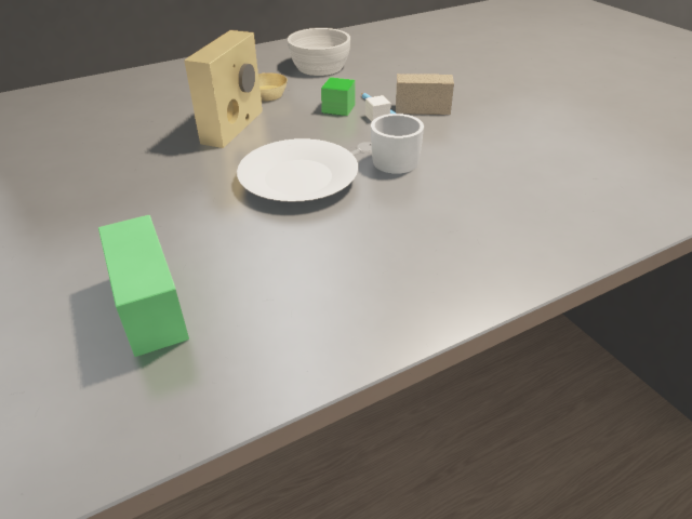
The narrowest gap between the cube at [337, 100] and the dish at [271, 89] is 8 centimetres.
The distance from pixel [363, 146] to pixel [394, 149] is 9 centimetres.
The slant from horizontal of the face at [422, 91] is 90°.
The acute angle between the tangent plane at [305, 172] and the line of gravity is 90°.
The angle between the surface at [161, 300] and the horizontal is 89°.
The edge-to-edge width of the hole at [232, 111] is 4 centimetres.
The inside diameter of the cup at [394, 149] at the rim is 6 centimetres.
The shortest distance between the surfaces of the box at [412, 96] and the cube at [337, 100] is 6 centimetres.
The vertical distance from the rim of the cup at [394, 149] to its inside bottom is 5 centimetres.
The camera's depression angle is 40°.
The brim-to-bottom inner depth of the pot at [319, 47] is 5 centimetres.
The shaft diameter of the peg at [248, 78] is 4 centimetres.
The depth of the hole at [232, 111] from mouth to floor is 1 centimetre.
